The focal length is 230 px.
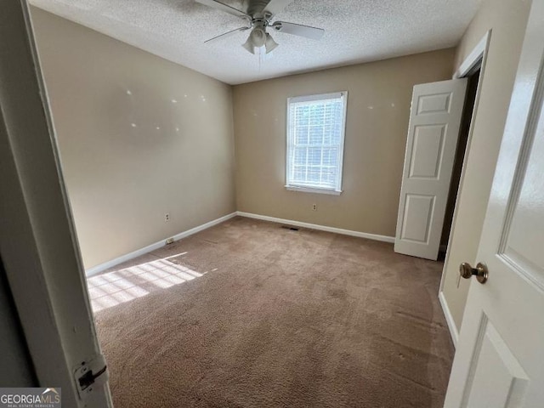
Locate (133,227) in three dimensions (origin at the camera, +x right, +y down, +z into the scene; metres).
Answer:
(-1.72, 0.29, 2.83)

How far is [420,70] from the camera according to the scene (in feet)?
9.05

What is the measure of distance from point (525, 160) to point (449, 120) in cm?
231

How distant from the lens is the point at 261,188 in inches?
168

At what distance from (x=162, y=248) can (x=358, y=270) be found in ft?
8.34

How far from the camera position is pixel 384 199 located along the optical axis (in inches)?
128

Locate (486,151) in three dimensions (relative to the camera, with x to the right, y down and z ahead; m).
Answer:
(1.39, -0.34, 1.47)

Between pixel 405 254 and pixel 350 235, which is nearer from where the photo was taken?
pixel 405 254

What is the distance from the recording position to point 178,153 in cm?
326

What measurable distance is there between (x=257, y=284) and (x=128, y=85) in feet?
8.64

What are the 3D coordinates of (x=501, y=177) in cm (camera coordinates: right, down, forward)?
(71, -8, 70)

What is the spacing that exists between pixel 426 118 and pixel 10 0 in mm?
3110

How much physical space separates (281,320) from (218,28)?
8.95ft

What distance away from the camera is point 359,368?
1.43 m

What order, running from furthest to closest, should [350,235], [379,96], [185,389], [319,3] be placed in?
[350,235], [379,96], [319,3], [185,389]

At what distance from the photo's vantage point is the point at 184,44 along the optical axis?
2514mm

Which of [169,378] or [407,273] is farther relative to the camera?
[407,273]

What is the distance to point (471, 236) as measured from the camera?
1592 mm

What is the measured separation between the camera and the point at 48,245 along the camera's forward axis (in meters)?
0.35

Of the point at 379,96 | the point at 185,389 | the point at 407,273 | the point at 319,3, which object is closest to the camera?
the point at 185,389

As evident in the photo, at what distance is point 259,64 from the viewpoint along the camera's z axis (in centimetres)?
308

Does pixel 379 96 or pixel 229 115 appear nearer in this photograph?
pixel 379 96

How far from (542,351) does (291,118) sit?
3625 mm
